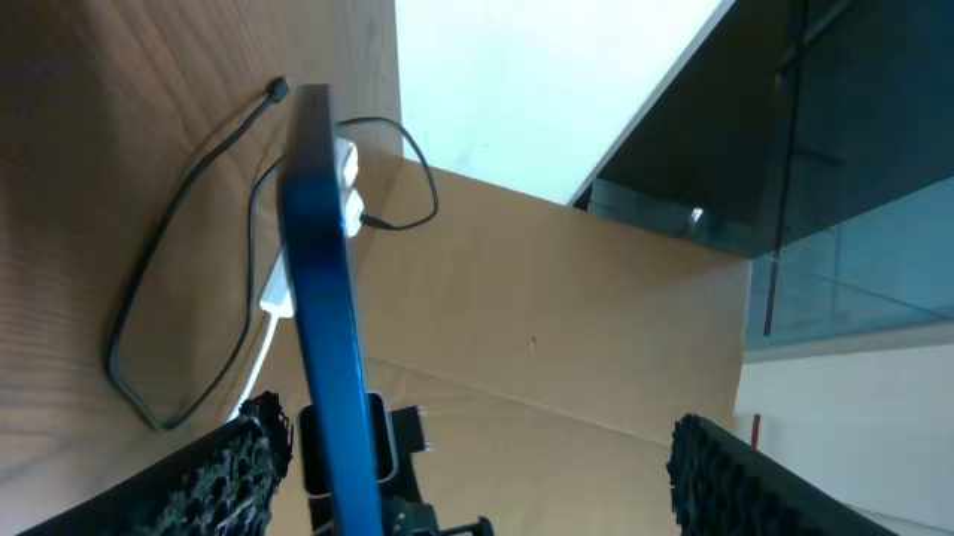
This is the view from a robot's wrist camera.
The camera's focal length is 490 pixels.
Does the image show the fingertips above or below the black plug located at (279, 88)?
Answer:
Below.
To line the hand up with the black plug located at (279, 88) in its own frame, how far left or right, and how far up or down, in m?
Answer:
Left by 0.159 m, up by 0.033 m.
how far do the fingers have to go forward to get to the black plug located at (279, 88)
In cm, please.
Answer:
33.3 cm.
